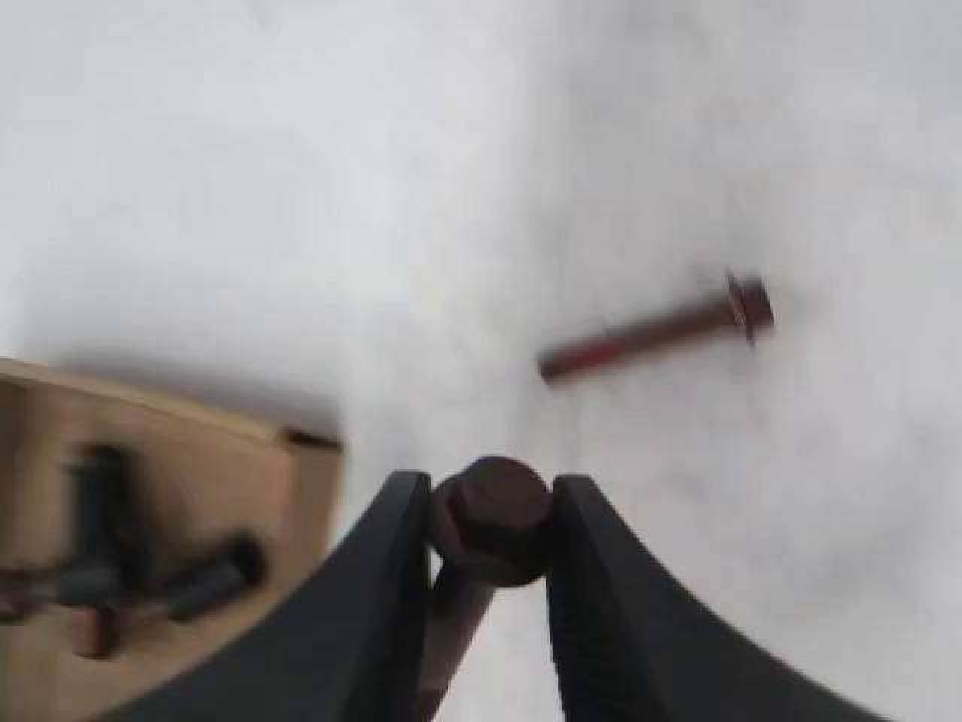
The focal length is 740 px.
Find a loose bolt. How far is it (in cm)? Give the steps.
Position in the image: (662, 330)
Endpoints: (561, 344), (768, 302)
Apparent size = √((768 - 561)² + (344 - 302)²) = 211 px
Real size ≈ 6.8 cm
Depth = focal length · real size / apparent size = 740 · 6.8 / 211 = 23.8 cm
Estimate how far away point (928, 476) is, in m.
0.22
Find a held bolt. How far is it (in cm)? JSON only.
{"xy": [489, 519], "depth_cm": 10.8}
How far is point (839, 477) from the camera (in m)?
0.23
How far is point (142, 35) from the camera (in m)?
0.32
